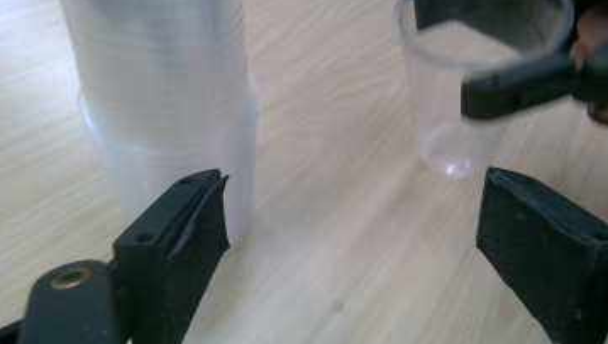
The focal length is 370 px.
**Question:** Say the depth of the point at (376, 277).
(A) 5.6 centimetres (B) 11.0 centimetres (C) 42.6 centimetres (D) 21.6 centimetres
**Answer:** (D)

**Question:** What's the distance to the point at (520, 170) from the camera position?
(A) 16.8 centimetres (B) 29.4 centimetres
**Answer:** (B)

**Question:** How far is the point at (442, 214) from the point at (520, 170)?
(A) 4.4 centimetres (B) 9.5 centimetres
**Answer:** (B)

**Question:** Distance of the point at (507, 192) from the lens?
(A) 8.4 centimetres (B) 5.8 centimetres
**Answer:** (A)

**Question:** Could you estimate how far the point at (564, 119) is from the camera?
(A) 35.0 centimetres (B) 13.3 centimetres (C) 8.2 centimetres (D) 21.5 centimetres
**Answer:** (A)

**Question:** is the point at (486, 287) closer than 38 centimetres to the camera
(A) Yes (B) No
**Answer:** (A)

